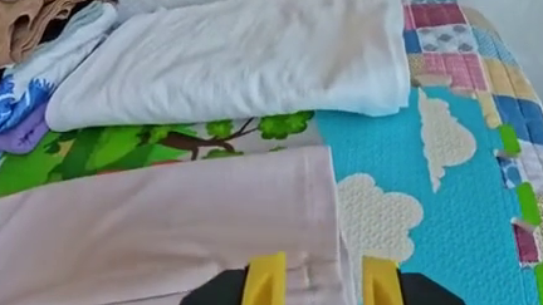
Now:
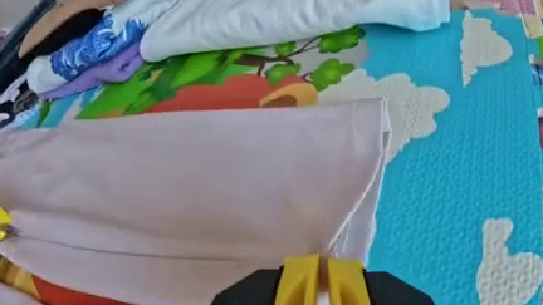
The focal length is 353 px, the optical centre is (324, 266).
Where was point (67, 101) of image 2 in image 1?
out of view
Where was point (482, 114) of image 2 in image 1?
[458, 230]
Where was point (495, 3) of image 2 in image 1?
[446, 77]
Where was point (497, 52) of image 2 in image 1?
[461, 146]
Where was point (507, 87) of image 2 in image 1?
[478, 191]
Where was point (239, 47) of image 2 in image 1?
[164, 123]
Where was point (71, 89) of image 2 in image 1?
out of view
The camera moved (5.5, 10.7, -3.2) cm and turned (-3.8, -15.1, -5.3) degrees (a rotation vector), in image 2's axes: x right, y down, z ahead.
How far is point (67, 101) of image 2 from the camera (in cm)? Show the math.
In image 1: out of view, so can't triangulate
Depth by eye ≈ 67.0 cm
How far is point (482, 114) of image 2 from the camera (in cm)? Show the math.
In image 1: (458, 230)
Lens distortion: too large to triangulate
Depth by eye ≈ 30.1 cm
